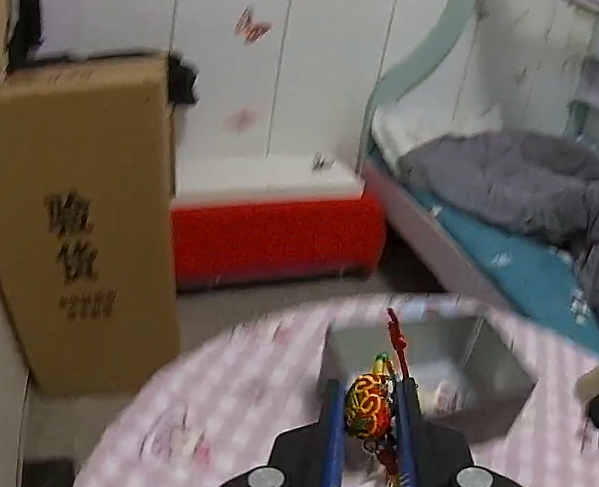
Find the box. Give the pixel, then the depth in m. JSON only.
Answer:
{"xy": [434, 371], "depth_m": 0.384}

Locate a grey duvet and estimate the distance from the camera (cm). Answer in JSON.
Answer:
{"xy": [588, 239], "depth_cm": 110.8}

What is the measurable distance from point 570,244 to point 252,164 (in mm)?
1111

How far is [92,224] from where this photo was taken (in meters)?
0.925

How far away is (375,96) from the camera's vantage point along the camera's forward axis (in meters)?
1.695

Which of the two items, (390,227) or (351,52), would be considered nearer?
(351,52)

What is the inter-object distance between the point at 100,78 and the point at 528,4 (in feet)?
5.767

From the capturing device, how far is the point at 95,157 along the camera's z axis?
2.790 ft

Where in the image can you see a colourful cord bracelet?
(365,404)

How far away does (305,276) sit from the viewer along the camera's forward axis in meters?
1.712

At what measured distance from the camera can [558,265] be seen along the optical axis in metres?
1.144

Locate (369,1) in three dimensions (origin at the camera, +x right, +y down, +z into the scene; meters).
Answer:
(0.227, -0.904, 1.502)

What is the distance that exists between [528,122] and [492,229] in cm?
101.2

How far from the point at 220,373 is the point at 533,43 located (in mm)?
2037

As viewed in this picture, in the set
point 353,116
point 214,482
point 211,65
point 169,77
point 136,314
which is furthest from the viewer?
point 353,116

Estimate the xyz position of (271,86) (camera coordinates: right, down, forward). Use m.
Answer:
(-0.113, -0.573, 1.595)

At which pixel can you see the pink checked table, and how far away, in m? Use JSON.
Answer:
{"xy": [191, 415], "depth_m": 0.327}

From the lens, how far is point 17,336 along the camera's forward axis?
1.005 metres

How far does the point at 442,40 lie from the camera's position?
5.348 ft

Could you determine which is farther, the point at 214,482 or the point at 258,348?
the point at 258,348

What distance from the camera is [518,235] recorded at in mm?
1256
